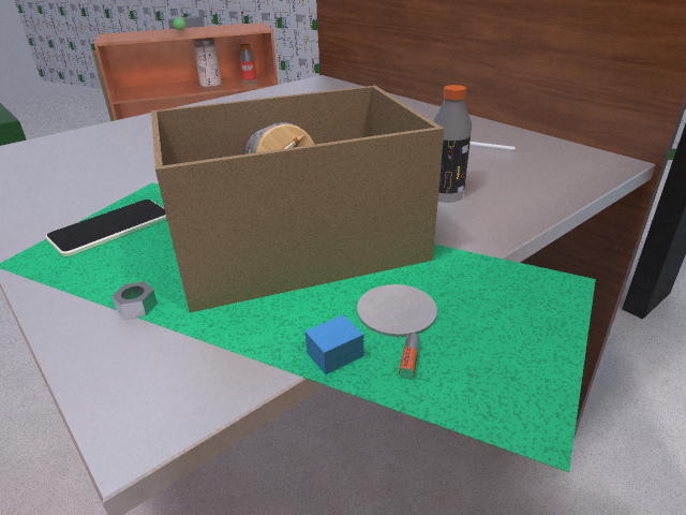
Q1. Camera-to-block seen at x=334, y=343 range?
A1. 48cm

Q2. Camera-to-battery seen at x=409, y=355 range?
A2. 48cm

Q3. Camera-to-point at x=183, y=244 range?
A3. 52cm

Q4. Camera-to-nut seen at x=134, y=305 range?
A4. 55cm

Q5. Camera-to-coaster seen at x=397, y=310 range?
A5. 55cm

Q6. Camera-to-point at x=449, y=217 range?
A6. 74cm

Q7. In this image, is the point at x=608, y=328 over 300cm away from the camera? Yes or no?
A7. no

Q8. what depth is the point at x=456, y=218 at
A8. 74cm

